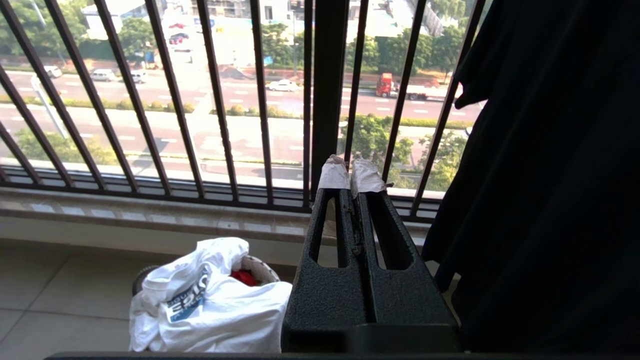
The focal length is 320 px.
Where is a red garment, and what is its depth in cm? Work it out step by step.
Location: (245, 276)
Edges: (236, 271), (257, 283)
Size in pixels = √((257 - 236)² + (283 - 271)²) = 24 px
Actual size ≈ 7.3 cm
Distance = focal length × actual size / size in pixels = 320 × 7.3 / 24 = 97.3 cm
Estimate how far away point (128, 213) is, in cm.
122.0
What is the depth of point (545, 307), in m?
0.392
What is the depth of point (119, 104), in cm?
101.3
